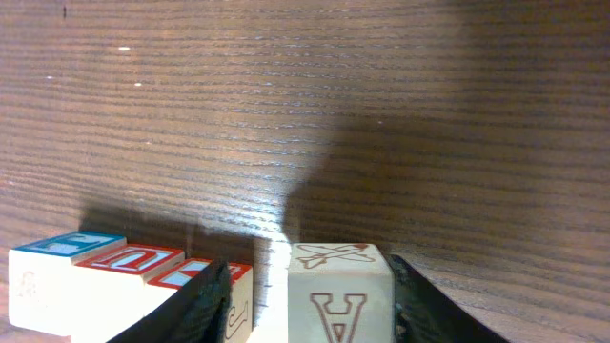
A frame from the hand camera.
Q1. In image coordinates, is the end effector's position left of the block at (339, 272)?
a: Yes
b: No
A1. a

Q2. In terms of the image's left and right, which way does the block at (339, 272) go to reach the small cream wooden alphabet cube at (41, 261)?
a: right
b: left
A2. b

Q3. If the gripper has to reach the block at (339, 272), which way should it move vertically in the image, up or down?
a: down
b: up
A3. b

